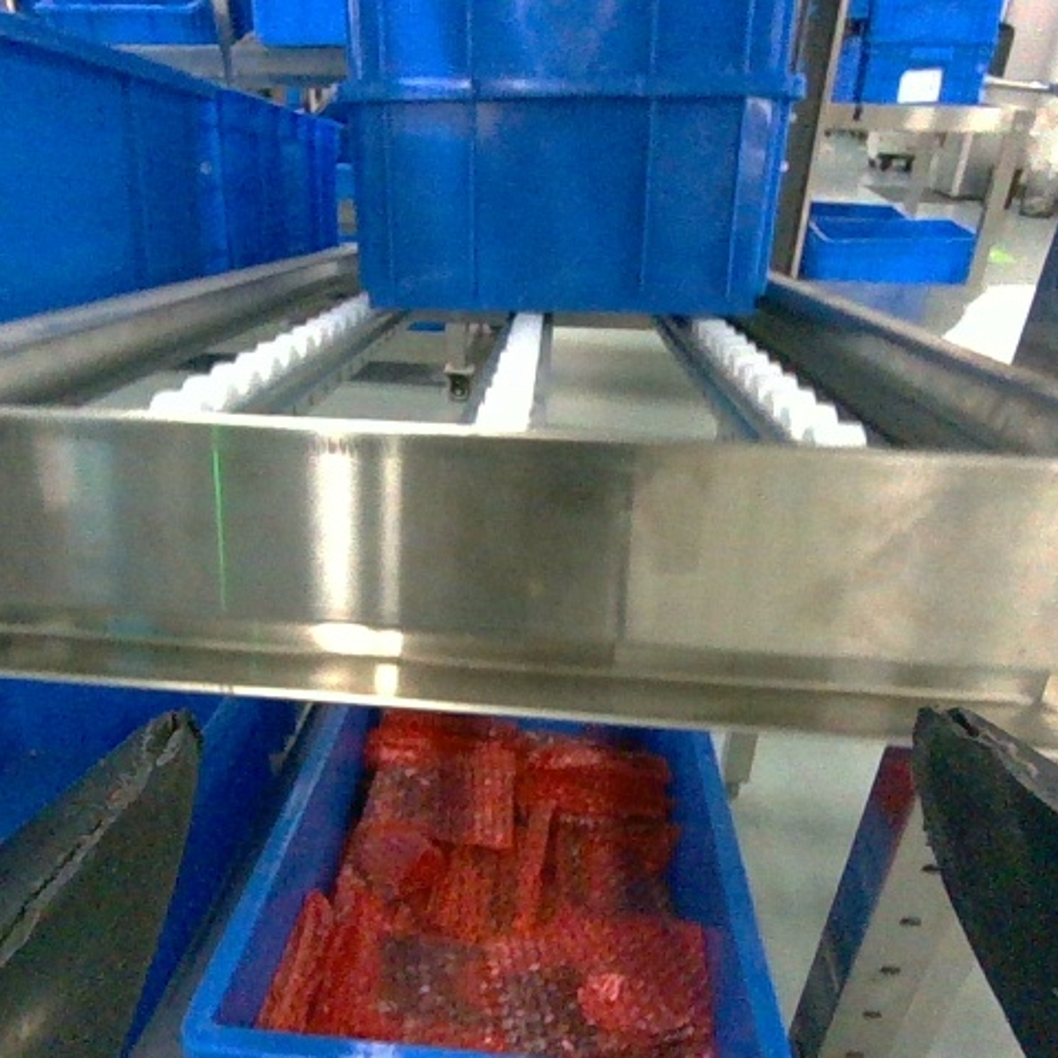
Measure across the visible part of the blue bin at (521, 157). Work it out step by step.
Real size ≈ 32.3 cm
Edges: (355, 157), (781, 157)
Size in pixels = 781 − 355 = 426 px
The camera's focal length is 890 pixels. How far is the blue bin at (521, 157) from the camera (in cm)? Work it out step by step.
Distance = focal length × real size ÷ size in pixels = 890 × 32.3 ÷ 426 = 67.5 cm
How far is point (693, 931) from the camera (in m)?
0.677
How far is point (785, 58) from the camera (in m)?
0.621
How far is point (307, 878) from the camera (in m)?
0.704
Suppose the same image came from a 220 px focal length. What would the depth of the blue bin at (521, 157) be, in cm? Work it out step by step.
Distance = focal length × real size ÷ size in pixels = 220 × 32.3 ÷ 426 = 16.7 cm
